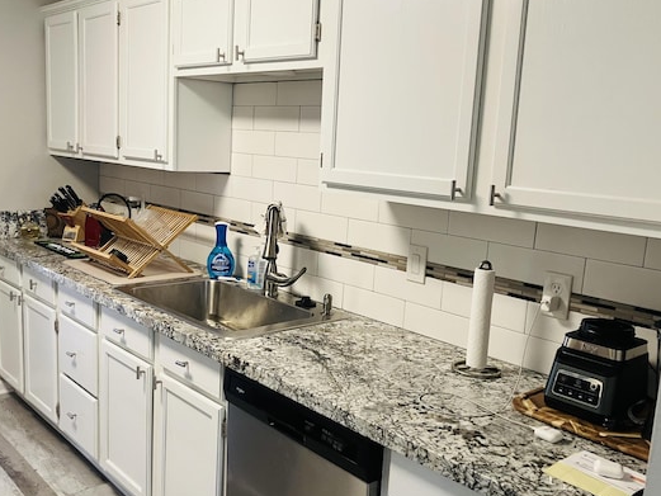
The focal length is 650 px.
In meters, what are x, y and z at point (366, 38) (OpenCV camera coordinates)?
(0.10, -0.60, 1.86)

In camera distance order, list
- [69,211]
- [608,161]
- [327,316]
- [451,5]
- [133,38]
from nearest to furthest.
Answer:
[608,161]
[451,5]
[327,316]
[133,38]
[69,211]

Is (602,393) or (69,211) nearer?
(602,393)

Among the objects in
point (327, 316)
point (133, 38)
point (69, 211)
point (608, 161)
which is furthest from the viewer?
point (69, 211)

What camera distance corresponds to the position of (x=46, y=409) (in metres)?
3.14

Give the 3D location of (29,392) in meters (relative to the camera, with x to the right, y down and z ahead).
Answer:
(-1.58, 0.76, 3.31)

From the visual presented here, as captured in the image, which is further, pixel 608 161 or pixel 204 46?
pixel 204 46

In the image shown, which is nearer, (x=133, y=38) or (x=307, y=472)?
(x=307, y=472)

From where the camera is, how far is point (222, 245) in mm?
2848

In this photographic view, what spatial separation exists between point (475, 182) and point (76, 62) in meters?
2.52

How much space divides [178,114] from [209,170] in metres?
0.30

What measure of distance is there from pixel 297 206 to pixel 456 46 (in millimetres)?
1176

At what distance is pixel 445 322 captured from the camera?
213 centimetres

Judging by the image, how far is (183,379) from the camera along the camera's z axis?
2172 millimetres

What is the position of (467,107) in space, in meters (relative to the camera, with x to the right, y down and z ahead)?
(0.34, -0.35, 1.63)

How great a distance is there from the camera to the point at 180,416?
7.22 feet

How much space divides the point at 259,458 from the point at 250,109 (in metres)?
1.57

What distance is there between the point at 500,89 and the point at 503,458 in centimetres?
85

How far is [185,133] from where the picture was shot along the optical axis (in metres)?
2.81

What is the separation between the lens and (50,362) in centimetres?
309

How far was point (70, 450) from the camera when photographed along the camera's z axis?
3.06 m

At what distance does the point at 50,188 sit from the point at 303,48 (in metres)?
2.27

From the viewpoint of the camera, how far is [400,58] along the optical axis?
1781 mm
